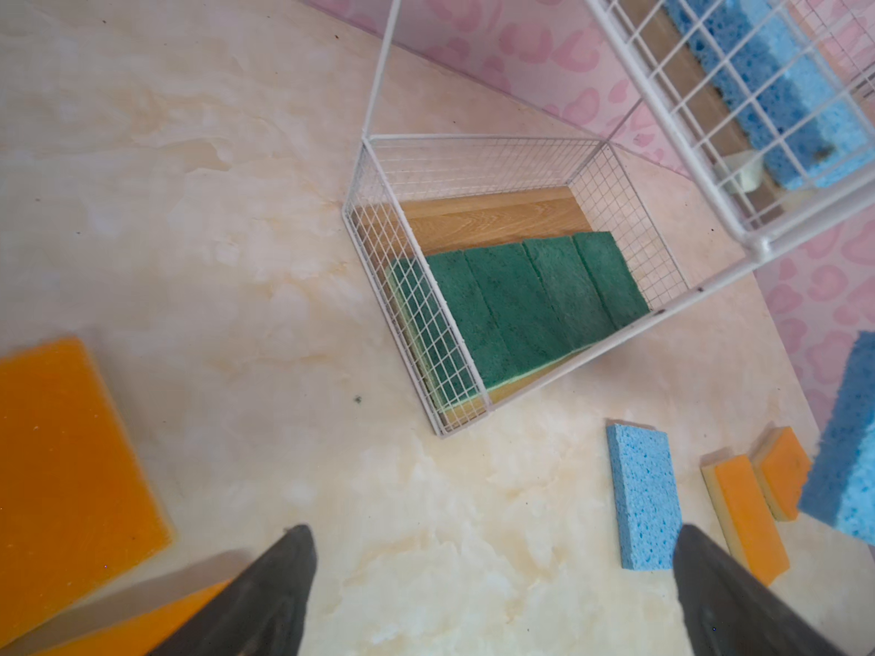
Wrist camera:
1. What distance lies between the orange sponge seen at (65, 517) and the tips of the gripper? I need it in millimeters. Tell me briefly.
Roughly 210mm.
2. Fingertips to the blue sponge seen at (643, 473), what's the distance? I need it in millimeters. Tell me briefly.
Around 318mm, I'd say.
3. How far is the green sponge seen at (554, 255) displaced sideways from the gripper fingers? I need it in millimeters. Tell me briefly.
Something like 71mm to the right.
4. Forward gap along the tool axis between gripper tips and the green sponge seen at (554, 255)? I need it in millimeters. Tell me briefly.
Something like 318mm.
